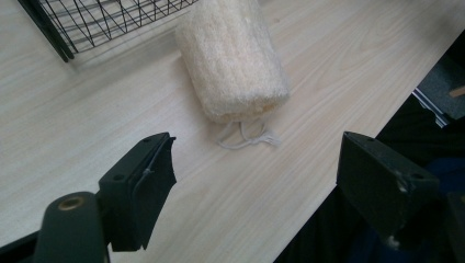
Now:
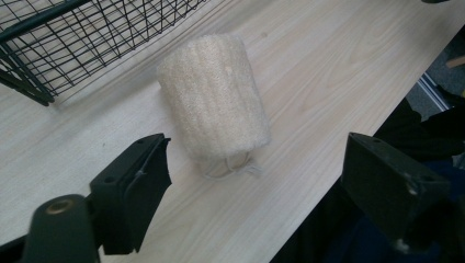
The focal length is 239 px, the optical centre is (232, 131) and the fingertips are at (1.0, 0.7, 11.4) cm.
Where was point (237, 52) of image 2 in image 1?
[255, 8]
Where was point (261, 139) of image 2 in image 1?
[280, 88]
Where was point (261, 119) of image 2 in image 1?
[280, 71]
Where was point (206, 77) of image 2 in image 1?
[226, 24]
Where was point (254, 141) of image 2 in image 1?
[274, 89]
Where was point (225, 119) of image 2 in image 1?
[245, 62]
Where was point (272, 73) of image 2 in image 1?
[285, 54]
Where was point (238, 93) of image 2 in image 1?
[257, 42]
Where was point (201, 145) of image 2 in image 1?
[219, 89]
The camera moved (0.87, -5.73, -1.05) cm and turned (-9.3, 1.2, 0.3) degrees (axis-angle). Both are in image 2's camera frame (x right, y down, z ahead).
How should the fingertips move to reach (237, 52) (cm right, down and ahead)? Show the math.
Same point in image 1: (255, 8)
Lens distortion: small
Corrected for the turn = (255, 8) rotated by (9.3, -1.2, -0.3) degrees = (251, -46)
Shift in y = -46 − 52 = -98 px
Pixels from centre = -46 − 131 = -177 px
Depth = (focal length × move down − pixels from centre × move ahead) ÷ shift = (239 × (-5.73) − (-177) × (-1.05)) ÷ (-98) = (-1369.47 − 185.85) ÷ (-98) = -1555.32 ÷ (-98) = 15.9 cm
Right of the camera = (x − centre x) × depth ÷ focal length = (237 − 232) × 15.9 ÷ 239 = 0.3 cm
Down from the camera = (y − centre y) × depth ÷ focal length = (52 − 131) × 15.9 ÷ 239 = -5.3 cm
Offset = (right, down, depth) − fingertips = (0.3, -5.3, 15.9) − (1.0, 0.7, 11.4) = (-0.7, -6.0, 4.5) cm
Between the fingers? no
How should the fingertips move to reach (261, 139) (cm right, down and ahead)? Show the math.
Same point in image 1: (280, 88)
Lens distortion: small
Corrected for the turn = (280, 88) rotated by (9.3, -1.2, -0.3) degrees = (276, 46)
Shift in y = 46 − 139 = -93 px
Pixels from centre = 46 − 131 = -85 px
Depth = (focal length × move down − pixels from centre × move ahead) ÷ shift = (239 × (-5.73) − (-85) × (-1.05)) ÷ (-93) = (-1369.47 − 89.25) ÷ (-93) = -1458.72 ÷ (-93) = 15.7 cm
Right of the camera = (x − centre x) × depth ÷ focal length = (261 − 232) × 15.7 ÷ 239 = 1.9 cm
Down from the camera = (y − centre y) × depth ÷ focal length = (139 − 131) × 15.7 ÷ 239 = 0.5 cm
Offset = (right, down, depth) − fingertips = (1.9, 0.5, 15.7) − (1.0, 0.7, 11.4) = (0.9, -0.2, 4.3) cm
Between the fingers? no
